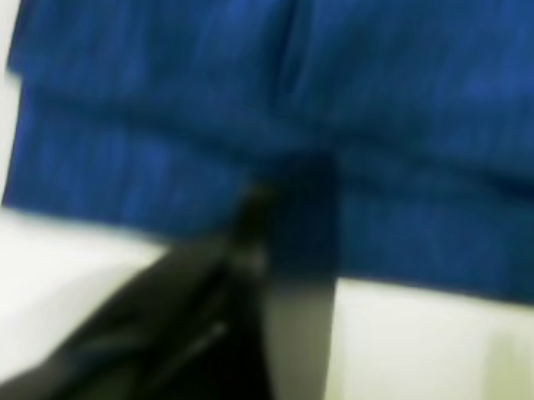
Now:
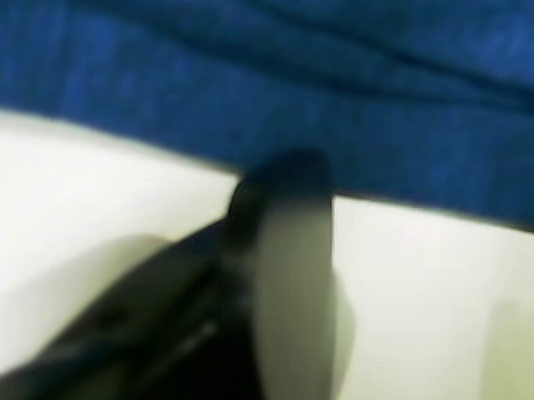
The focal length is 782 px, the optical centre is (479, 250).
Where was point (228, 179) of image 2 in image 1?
hidden
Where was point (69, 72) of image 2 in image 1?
[131, 189]
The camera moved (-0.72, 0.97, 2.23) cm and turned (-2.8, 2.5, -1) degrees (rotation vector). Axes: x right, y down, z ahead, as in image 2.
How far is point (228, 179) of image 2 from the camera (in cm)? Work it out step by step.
Match in image 1: hidden, so can't triangulate
Depth by eye ≈ 15.4 cm
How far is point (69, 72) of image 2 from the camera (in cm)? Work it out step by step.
Match in image 1: (131, 189)
Lens distortion: small
With the camera's turn undone = (131, 189) rotated by (2.8, -2.5, 1) degrees = (89, 142)
Disparity in y = 142 - 72 = 70 px
Pixels from centre = 142 - 250 = -108 px
Depth = (focal length · move down - pixels from centre · move ahead) / disparity = (782 · 0.97 - (-108) · 2.23) / 70 = (758.54 - (-240.84)) / 70 = 999.38 / 70 = 14.3 cm
